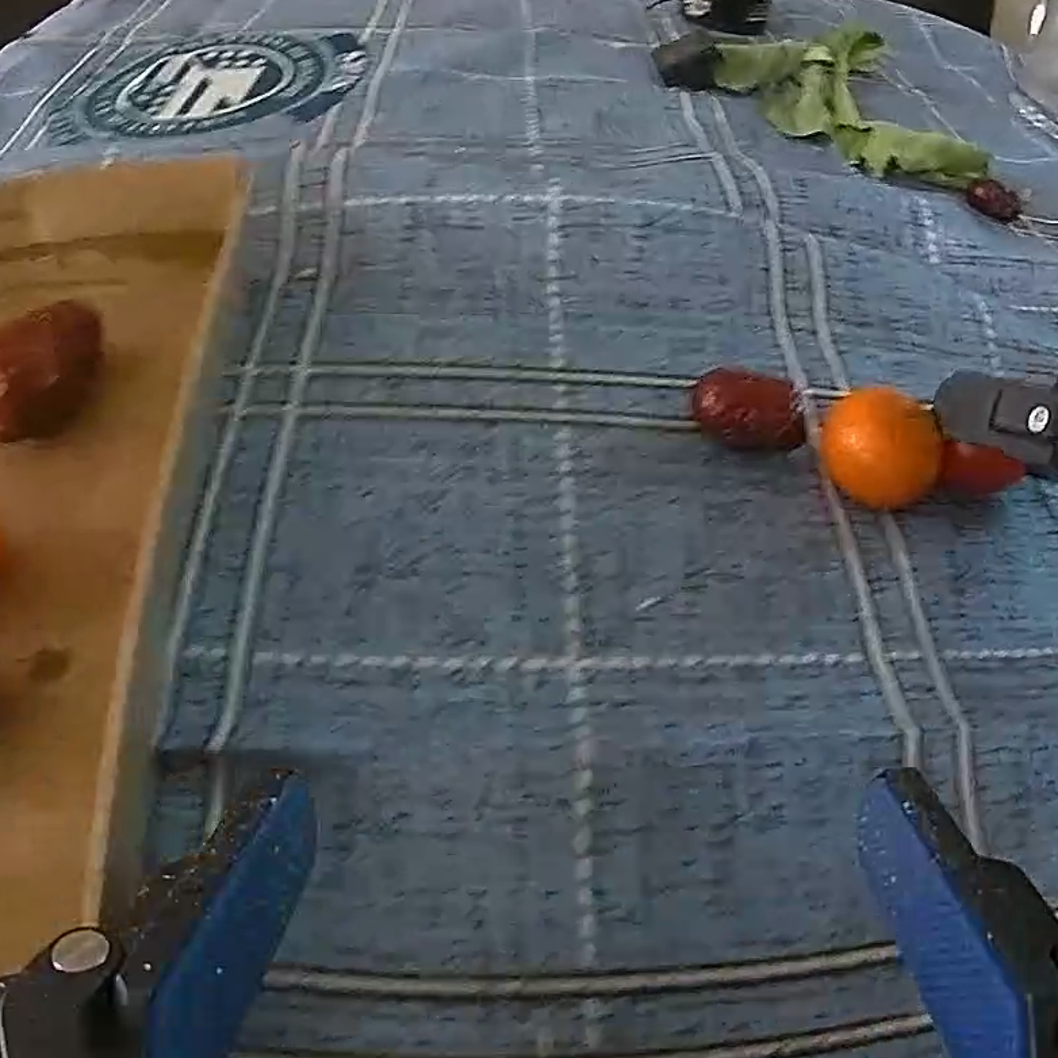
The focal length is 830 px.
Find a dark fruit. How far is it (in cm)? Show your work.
Location: (754, 414)
Endpoints: (690, 406), (799, 412)
Apparent span = √((799 − 690)² + (412 − 406)²) = 109 px
True span ≈ 2.9 cm
Depth = focal length × true span ÷ apparent span = 830 × 2.9 ÷ 109 = 22.1 cm
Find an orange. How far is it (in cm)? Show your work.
Location: (874, 439)
Endpoints: (880, 387), (880, 508)
Apparent span = 508 − 387 = 121 px
True span ≈ 3.1 cm
Depth = focal length × true span ÷ apparent span = 830 × 3.1 ÷ 121 = 21.3 cm
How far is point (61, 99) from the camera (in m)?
0.296
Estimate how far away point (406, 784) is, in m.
0.152
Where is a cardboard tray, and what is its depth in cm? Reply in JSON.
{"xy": [33, 798], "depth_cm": 12.8}
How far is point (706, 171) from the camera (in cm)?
29.5
